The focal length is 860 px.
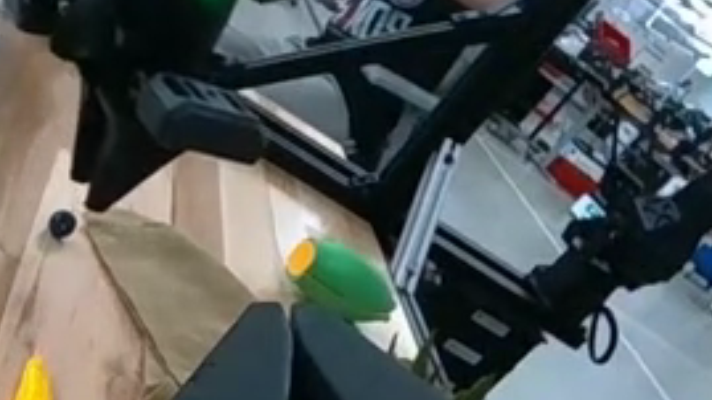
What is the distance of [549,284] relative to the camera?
3.073 ft

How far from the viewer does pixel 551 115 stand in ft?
15.314

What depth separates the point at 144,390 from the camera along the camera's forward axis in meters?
0.412

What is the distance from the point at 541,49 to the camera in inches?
31.37

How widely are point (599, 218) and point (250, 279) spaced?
0.473 meters

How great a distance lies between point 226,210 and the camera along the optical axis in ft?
2.100

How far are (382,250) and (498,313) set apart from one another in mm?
165

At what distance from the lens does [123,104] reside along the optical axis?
40.3 cm

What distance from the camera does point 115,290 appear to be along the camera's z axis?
0.461 metres

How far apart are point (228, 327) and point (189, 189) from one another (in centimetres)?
15.6

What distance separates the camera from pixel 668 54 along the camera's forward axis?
442.0 cm

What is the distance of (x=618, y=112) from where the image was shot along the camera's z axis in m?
4.528

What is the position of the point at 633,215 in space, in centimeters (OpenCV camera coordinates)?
(26.7, 1.5, 89.0)

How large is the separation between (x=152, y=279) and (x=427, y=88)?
40.0cm

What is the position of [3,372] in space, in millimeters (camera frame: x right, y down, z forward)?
(-154, 76, 357)

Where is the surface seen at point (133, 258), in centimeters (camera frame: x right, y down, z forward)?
(-13.1, 3.4, 49.2)
